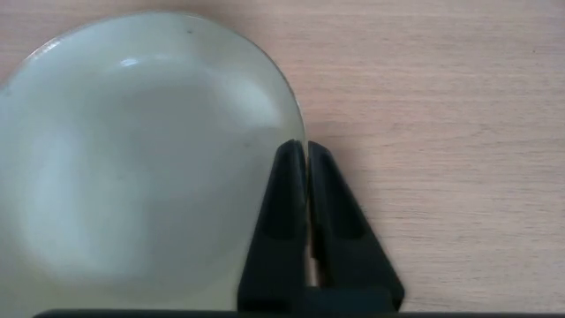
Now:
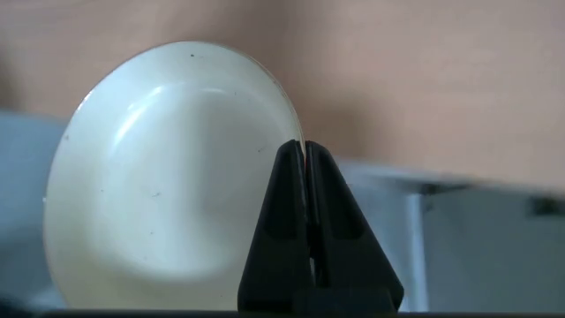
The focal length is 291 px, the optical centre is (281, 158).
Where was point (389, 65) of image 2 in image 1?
[390, 238]
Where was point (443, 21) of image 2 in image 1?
[444, 171]
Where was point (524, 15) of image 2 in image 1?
[531, 163]
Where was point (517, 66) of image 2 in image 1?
[543, 232]
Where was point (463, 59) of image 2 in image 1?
[479, 224]
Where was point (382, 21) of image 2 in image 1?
[370, 174]
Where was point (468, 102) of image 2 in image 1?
[499, 287]
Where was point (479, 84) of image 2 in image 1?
[506, 259]
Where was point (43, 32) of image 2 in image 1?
out of view
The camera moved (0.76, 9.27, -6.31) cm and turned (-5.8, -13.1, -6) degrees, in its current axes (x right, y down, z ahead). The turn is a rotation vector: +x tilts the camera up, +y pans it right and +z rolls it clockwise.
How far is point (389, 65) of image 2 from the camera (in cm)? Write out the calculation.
Same point in image 1: (390, 238)
Lens distortion: small
With the camera's turn undone = (390, 238) rotated by (5.8, 13.1, 6) degrees = (461, 230)
Disparity in y = 230 - 65 = 165 px
Pixels from centre = 230 - 158 = 72 px
Depth = (focal length * move down - pixels from centre * move ahead) / disparity = (291 * 9.27 - 72 * (-6.31)) / 165 = (2697.57 - (-454.32)) / 165 = 3151.89 / 165 = 19.1 cm
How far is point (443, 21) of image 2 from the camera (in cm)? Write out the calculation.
Same point in image 1: (444, 171)
Lens distortion: small
With the camera's turn undone = (444, 171) rotated by (5.8, 13.1, 6) degrees = (544, 165)
Disparity in y = 165 - 21 = 144 px
Pixels from centre = 165 - 158 = 7 px
Depth = (focal length * move down - pixels from centre * move ahead) / disparity = (291 * 9.27 - 7 * (-6.31)) / 144 = (2697.57 - (-44.17)) / 144 = 2741.74 / 144 = 19.0 cm
